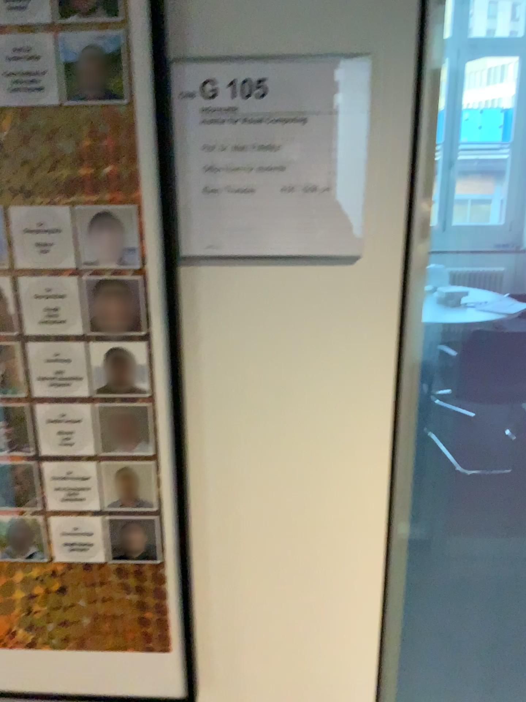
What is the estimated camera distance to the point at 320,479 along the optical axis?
0.77m

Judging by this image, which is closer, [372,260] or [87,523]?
[372,260]

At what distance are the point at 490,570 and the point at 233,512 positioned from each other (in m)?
2.06

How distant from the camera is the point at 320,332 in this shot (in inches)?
28.2

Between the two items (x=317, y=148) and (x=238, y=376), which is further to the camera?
(x=238, y=376)

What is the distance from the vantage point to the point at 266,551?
810 mm

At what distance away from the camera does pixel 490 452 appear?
3.44m

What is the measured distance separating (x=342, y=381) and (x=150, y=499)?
0.29 m

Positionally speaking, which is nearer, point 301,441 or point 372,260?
point 372,260

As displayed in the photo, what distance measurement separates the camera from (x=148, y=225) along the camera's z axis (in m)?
0.66

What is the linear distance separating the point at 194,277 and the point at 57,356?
0.64 feet

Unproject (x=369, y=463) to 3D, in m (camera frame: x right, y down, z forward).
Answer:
(0.14, 0.16, 0.77)

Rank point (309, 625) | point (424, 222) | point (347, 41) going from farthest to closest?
point (309, 625)
point (424, 222)
point (347, 41)

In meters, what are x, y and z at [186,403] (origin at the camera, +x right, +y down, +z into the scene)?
(-0.10, 0.08, 0.75)

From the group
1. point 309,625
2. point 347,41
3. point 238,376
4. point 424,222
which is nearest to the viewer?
point 347,41

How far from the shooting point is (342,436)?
76cm

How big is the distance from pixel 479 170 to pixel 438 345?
1520 millimetres

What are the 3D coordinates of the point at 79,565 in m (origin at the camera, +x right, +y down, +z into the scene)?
(-0.25, 0.30, 0.80)

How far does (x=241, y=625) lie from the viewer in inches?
33.3

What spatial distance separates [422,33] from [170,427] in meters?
0.54

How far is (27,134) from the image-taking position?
644 mm

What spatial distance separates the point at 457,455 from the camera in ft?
11.2

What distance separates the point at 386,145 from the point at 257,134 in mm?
143
